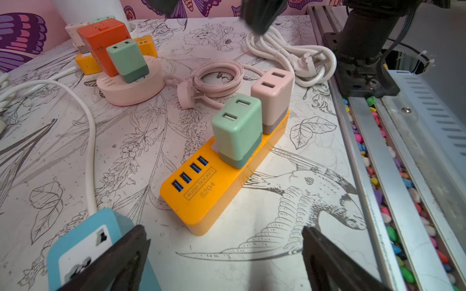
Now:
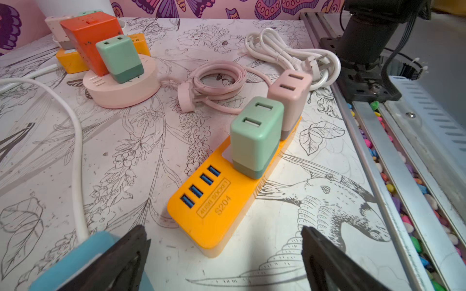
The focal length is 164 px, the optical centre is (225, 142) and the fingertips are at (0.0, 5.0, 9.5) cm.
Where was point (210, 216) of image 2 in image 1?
[195, 199]
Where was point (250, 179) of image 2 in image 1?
[234, 169]
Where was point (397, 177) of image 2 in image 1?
[383, 171]
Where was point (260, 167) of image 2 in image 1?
[239, 157]
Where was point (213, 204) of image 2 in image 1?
[199, 189]
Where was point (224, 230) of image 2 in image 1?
[206, 211]
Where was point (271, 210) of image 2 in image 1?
[255, 198]
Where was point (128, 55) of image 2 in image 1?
[134, 57]
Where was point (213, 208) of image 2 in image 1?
[199, 192]
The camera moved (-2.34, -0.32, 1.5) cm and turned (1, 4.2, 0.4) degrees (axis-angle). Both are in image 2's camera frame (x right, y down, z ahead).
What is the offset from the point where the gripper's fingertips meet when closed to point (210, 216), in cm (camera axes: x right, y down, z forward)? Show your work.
Match in image 1: (195, 199)
Lens distortion: small
Corrected for the turn = (195, 199) rotated by (-1, -4.2, -0.4) degrees = (183, 203)
Parallax in x = 183 - 210 = -27 px
Pixels from centre = 183 - 225 = -42 px
Depth = (focal length * move right - pixels from centre * move ahead) / parallax = (164 * (-2.34) - (-42) * 1.5) / (-27) = (-383.76 - (-63)) / (-27) = -320.76 / (-27) = 11.9 cm
Right of the camera: about -1.1 cm
Down from the camera: about 5.1 cm
Offset = (right, down, depth) - fingertips = (-1.1, 5.1, 11.9) - (0.0, 5.0, 9.5) = (-1.1, 0.1, 2.4) cm
Would the fingertips close on that exact spot? no
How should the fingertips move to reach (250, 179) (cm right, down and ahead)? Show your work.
Match in image 1: (234, 169)
Lens distortion: small
Corrected for the turn = (234, 169) rotated by (-1, -4.2, -0.4) degrees = (222, 172)
Parallax in x = 222 - 250 = -28 px
Pixels from centre = 222 - 225 = -3 px
Depth = (focal length * move right - pixels from centre * move ahead) / parallax = (164 * (-2.34) - (-3) * 1.5) / (-28) = (-383.76 - (-4.5)) / (-28) = -379.26 / (-28) = 13.5 cm
Right of the camera: about 2.1 cm
Down from the camera: about 2.9 cm
Offset = (right, down, depth) - fingertips = (2.1, 2.9, 13.5) - (0.0, 5.0, 9.5) = (2.1, -2.1, 4.0) cm
Would the fingertips close on that exact spot? no
